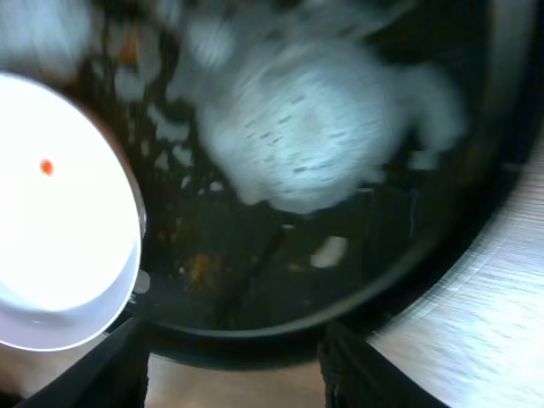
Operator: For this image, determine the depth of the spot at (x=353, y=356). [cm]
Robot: 7.4 cm.
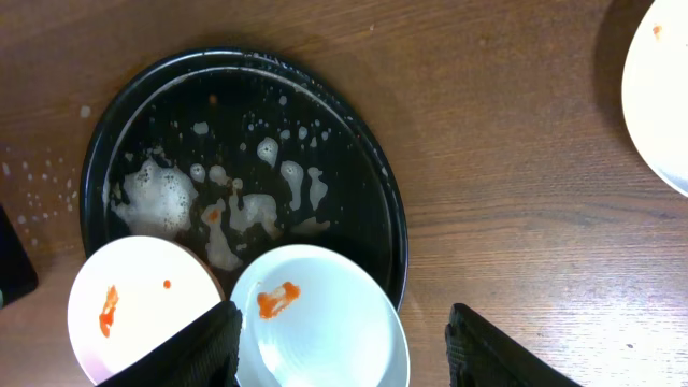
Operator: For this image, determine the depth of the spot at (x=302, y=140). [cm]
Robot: 32.1 cm.
